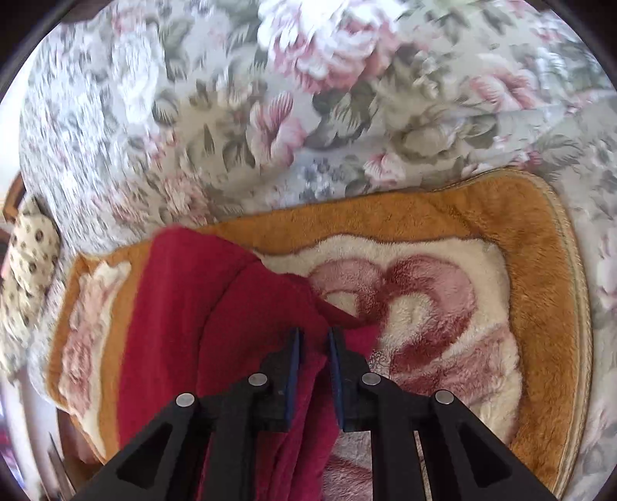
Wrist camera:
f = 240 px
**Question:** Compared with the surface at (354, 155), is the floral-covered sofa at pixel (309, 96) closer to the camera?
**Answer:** Yes

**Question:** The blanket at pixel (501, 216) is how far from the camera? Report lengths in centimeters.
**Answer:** 13.4 centimeters

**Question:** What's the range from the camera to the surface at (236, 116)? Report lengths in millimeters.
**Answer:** 176 millimeters

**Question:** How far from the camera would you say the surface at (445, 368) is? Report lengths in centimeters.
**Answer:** 12.5 centimeters

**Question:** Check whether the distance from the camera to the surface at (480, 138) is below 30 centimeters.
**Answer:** Yes

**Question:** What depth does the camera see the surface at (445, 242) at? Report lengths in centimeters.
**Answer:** 16.0 centimeters

